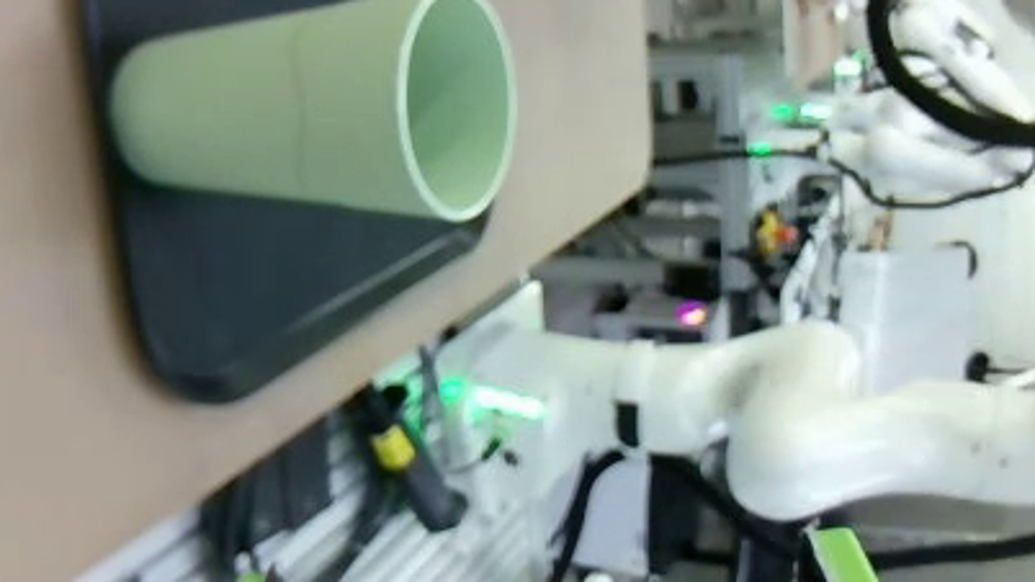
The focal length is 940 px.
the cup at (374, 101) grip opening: 72 mm
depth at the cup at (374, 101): 306 mm
